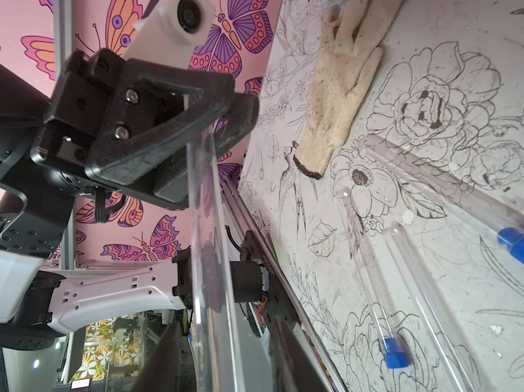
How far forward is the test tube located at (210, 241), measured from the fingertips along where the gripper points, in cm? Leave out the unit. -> 2.0
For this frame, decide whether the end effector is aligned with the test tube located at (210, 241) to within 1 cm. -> no
